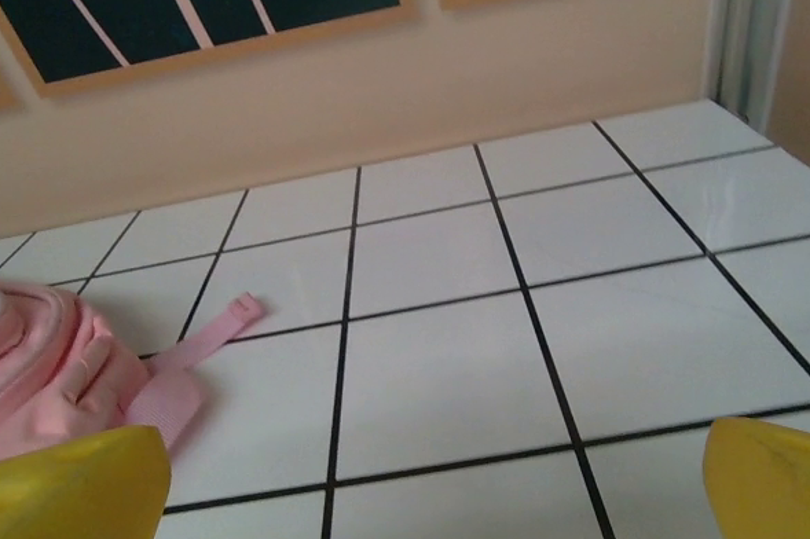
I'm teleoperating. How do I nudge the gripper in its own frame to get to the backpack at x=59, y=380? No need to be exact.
The hand-frame displacement from the fingertips to the backpack at x=59, y=380 is 6 in to the left, 3 in down and 4 in forward.
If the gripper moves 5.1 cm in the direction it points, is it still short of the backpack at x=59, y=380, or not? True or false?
true
